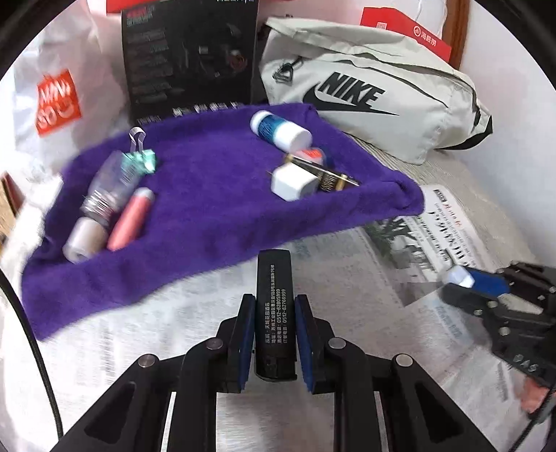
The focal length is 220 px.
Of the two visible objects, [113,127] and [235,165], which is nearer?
[235,165]

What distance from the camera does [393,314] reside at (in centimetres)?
13.8

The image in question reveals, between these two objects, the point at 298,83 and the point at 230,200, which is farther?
the point at 298,83

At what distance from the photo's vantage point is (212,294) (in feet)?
0.46

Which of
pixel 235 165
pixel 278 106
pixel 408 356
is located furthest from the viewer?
pixel 278 106

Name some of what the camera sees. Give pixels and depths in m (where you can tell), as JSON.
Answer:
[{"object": "Nike bag", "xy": [379, 94], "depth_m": 0.254}, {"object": "clear tube", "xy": [103, 188]}, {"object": "pink tube", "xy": [131, 218], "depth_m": 0.155}, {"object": "white charger", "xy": [290, 181], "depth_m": 0.181}, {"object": "black box", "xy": [191, 54]}, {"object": "green binder clip", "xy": [138, 161], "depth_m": 0.207}]

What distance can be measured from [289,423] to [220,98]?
1.365 ft

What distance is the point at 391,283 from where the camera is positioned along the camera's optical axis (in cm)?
15.7

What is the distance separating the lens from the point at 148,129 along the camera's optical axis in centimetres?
23.4

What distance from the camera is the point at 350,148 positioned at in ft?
0.76

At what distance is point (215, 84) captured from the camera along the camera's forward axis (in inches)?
11.91

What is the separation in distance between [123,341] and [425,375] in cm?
16.6

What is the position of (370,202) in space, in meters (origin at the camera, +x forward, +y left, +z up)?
(0.176, -0.078, 0.021)

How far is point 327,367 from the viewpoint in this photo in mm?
67

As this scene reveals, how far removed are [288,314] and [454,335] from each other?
144 millimetres

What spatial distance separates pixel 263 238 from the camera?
0.500ft

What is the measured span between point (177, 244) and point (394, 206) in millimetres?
188

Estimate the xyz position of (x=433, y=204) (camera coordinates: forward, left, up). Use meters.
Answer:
(0.223, -0.190, 0.031)
